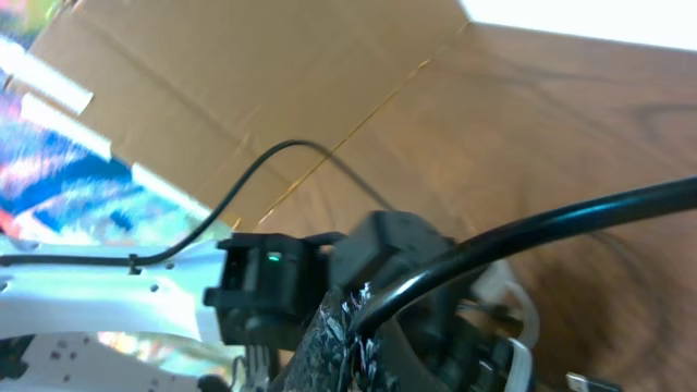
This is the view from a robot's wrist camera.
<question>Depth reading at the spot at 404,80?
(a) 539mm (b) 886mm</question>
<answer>(b) 886mm</answer>
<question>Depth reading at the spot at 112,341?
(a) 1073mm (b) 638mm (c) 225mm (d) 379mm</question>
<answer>(a) 1073mm</answer>
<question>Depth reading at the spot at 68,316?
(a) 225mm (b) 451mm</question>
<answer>(a) 225mm</answer>
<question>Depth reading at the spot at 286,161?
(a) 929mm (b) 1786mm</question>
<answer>(a) 929mm</answer>
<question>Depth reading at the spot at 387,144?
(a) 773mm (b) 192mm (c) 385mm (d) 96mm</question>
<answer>(a) 773mm</answer>
